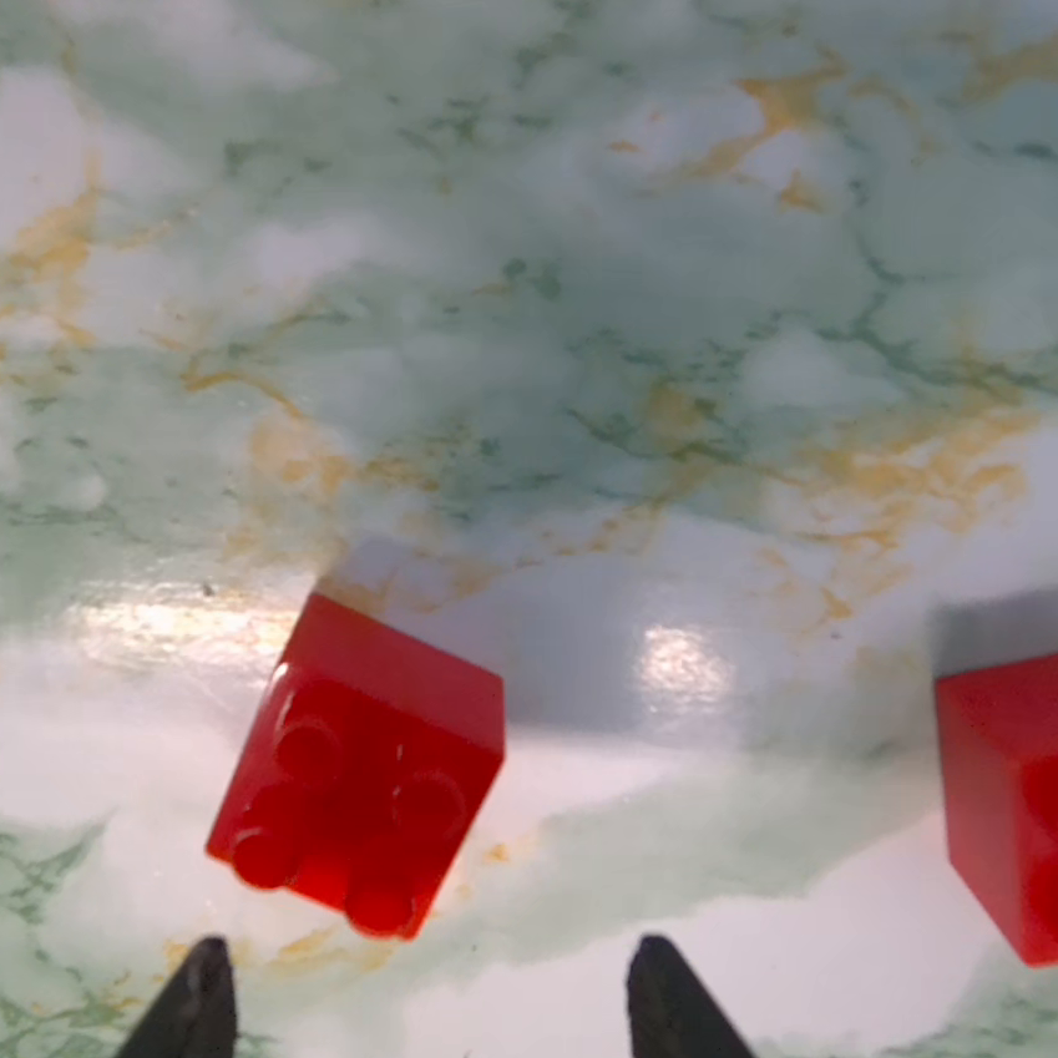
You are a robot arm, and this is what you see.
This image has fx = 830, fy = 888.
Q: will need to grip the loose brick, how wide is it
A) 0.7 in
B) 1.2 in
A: B
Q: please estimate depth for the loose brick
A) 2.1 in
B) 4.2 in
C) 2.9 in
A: B
